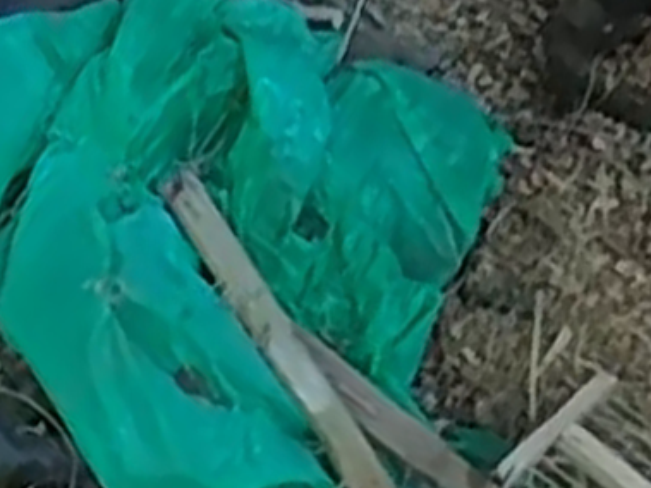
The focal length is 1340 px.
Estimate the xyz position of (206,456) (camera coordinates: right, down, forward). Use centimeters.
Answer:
(-5.5, 9.9, 62.0)

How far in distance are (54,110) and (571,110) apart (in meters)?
0.34

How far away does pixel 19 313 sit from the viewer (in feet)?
2.04

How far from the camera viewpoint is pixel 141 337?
628 mm

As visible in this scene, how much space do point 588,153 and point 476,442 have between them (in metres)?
0.23

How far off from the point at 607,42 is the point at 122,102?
0.33 meters

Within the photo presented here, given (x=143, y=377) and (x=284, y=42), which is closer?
(x=143, y=377)

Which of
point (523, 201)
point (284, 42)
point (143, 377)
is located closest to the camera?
point (143, 377)

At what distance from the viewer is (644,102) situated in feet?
2.76

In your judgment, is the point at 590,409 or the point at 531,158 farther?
the point at 531,158

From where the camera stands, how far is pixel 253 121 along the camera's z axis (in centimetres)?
71.0

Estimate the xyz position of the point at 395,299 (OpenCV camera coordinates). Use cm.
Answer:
(3.7, 2.9, 70.8)

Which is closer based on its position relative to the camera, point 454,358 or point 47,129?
point 47,129

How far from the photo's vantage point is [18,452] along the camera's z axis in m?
0.63

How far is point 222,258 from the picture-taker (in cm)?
68.7

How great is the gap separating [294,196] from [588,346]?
0.21m

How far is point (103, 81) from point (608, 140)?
329mm

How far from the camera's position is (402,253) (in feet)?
2.49

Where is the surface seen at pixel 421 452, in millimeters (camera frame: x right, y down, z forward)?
(49, 106, 682)

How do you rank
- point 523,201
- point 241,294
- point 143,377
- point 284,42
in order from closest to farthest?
point 143,377 < point 241,294 < point 284,42 < point 523,201

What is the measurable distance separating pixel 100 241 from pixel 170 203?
0.08m

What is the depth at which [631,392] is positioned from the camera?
764 mm

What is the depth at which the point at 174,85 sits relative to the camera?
759 millimetres
